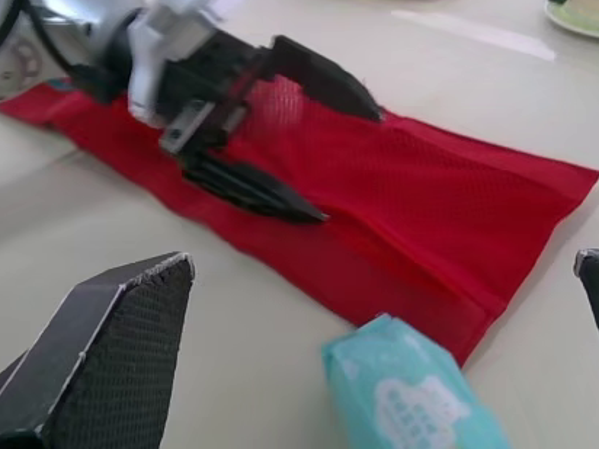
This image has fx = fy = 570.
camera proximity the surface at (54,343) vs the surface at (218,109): surface at (54,343)
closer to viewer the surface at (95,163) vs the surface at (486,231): surface at (486,231)
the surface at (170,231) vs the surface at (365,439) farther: surface at (170,231)
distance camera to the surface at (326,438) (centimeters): 22
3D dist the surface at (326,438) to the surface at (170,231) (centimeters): 15
